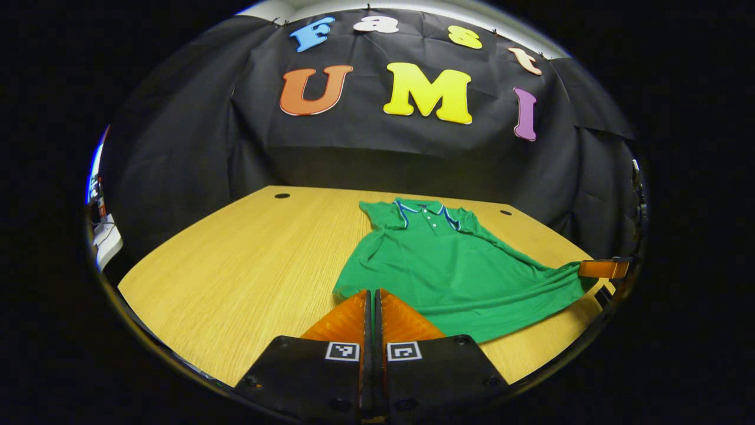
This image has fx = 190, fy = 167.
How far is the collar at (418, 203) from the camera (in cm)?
56.2
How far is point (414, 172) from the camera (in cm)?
66.5
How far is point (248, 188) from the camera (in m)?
0.68
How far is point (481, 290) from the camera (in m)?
0.22
